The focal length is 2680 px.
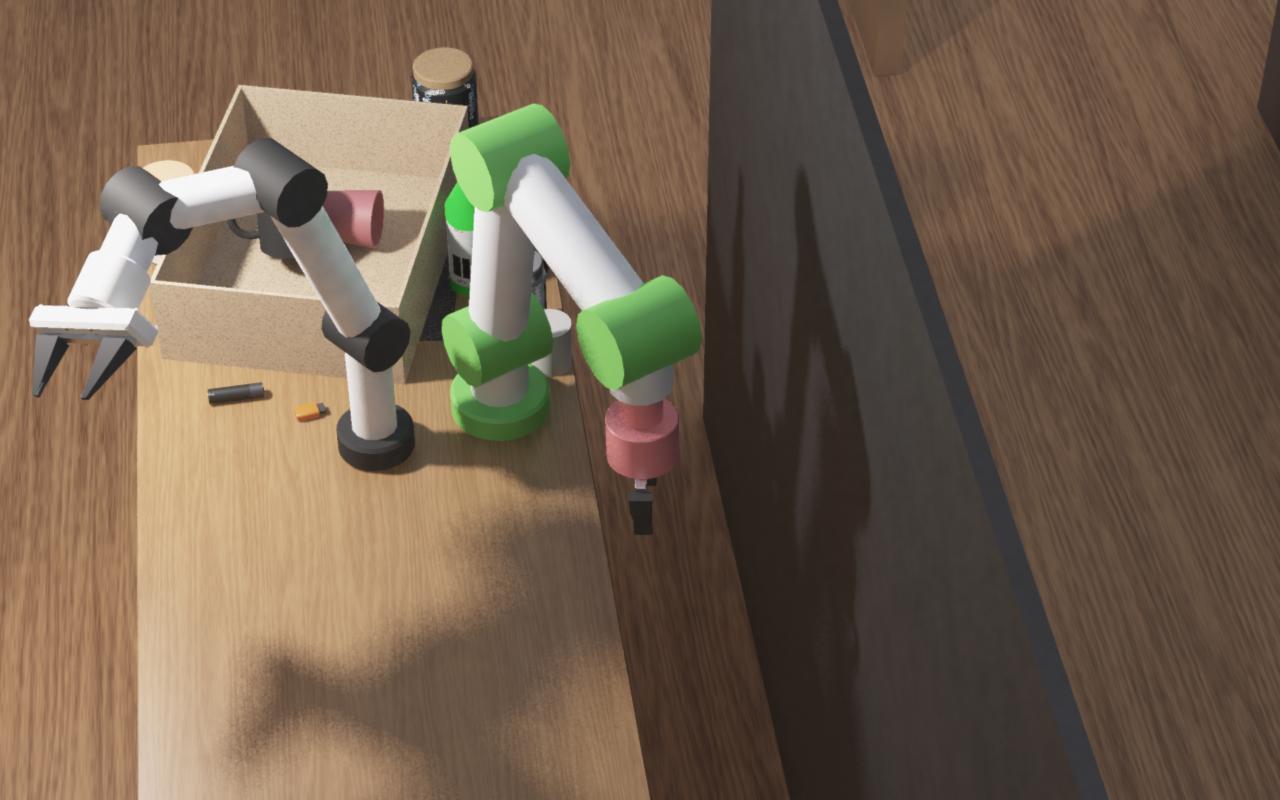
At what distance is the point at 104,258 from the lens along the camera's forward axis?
2730 mm

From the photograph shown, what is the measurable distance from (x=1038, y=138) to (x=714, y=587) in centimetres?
119.6

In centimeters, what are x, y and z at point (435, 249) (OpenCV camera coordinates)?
(-25.2, -18.5, 330.2)

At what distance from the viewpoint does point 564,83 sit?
15.334ft

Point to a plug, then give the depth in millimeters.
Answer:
(309, 411), 3149 millimeters

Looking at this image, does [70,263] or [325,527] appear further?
[70,263]

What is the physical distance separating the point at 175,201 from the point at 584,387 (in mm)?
1400

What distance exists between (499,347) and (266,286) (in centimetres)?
42.6

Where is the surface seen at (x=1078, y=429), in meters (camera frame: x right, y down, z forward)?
(0.658, 0.044, 4.021)

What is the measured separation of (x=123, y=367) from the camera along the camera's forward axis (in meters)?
4.126

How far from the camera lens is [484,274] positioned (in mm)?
2969

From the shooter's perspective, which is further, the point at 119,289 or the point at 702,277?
the point at 702,277

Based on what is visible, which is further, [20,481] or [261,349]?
[20,481]

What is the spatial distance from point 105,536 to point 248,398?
2.538ft

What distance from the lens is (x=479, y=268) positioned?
297.1cm

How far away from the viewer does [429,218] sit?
324.6cm

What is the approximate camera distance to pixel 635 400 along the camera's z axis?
2.778m

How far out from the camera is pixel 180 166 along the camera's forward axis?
3.333 meters
